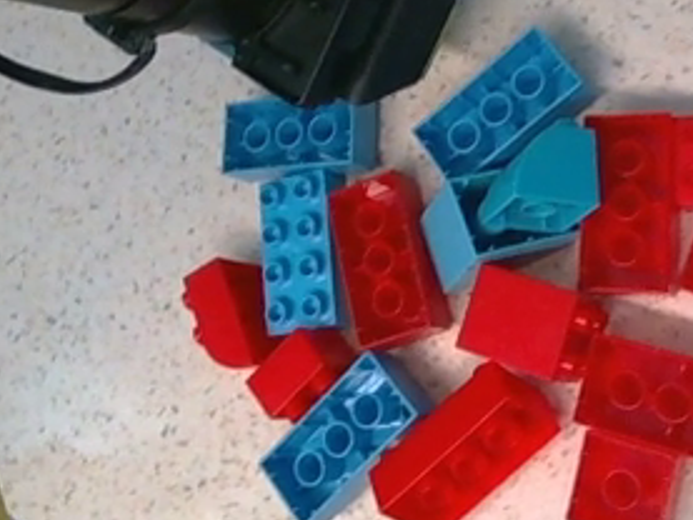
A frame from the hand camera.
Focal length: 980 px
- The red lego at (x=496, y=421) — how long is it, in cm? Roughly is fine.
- Somewhere around 7 centimetres.
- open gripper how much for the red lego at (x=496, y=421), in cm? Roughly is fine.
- Close to 4 centimetres.
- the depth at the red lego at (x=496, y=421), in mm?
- 336 millimetres or so.
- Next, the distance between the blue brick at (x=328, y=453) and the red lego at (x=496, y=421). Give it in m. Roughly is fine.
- About 0.08 metres.
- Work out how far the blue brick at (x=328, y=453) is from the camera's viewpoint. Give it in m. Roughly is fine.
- Maybe 0.37 metres.
